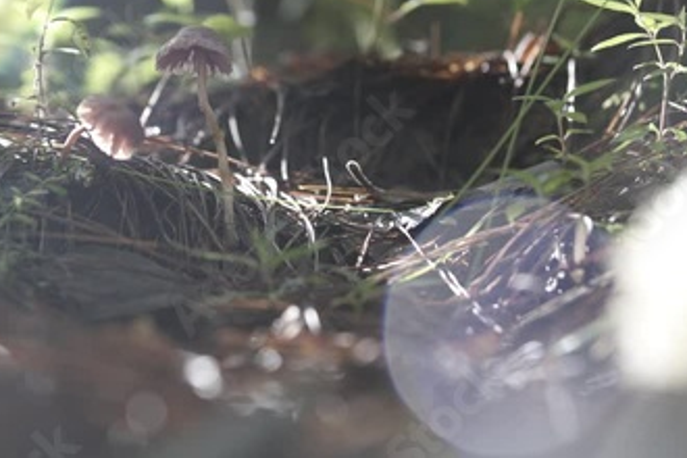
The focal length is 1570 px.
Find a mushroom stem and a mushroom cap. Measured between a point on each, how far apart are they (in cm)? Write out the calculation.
Mushroom stem: at (219, 155), depth ≈ 47.0 cm
Mushroom cap: at (194, 53), depth ≈ 46.9 cm
Offset across the image ≈ 3.1 cm
Depth offset = 47.0 - 46.9 = 0.1 cm
Straight-line distance = √(offset across the image² + depth offset²) = √(3.1² + 0.1²) = 3.1 cm
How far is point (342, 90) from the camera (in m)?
0.59
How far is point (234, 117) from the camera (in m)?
0.57
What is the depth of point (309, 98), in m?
0.58
